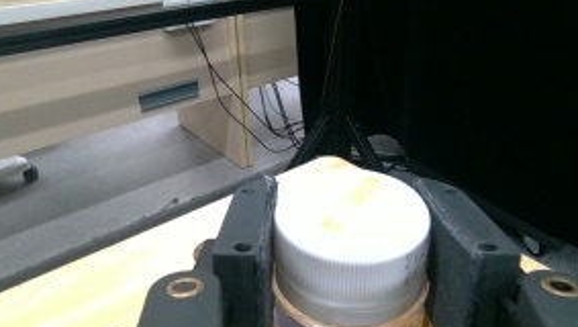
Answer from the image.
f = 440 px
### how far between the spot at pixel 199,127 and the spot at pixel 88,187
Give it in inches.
21.5

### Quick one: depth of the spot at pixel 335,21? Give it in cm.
138.9

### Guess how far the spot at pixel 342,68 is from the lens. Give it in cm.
146.9

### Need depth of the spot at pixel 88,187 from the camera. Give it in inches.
68.1

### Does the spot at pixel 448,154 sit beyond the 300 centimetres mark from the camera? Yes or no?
No.

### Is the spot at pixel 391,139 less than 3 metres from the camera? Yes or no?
Yes.

